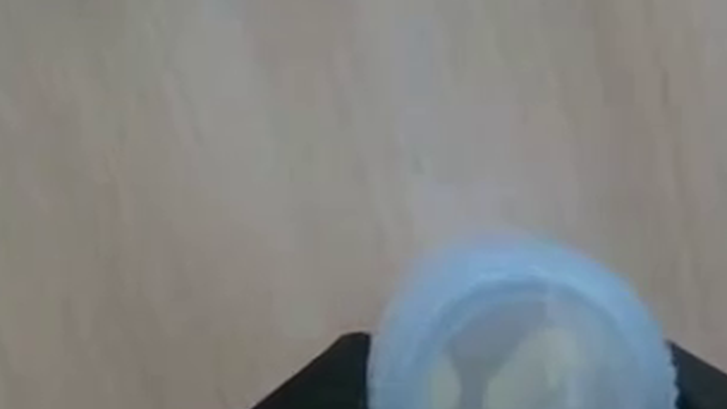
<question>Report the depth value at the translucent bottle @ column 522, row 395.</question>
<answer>It's about 75 millimeters away.</answer>
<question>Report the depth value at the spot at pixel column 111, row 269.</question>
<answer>It's about 143 millimeters away.</answer>
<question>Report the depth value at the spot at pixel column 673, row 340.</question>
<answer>It's about 137 millimeters away.</answer>
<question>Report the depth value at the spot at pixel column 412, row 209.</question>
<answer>It's about 144 millimeters away.</answer>
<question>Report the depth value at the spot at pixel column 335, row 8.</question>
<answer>It's about 153 millimeters away.</answer>
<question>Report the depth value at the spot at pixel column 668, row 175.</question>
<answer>It's about 144 millimeters away.</answer>
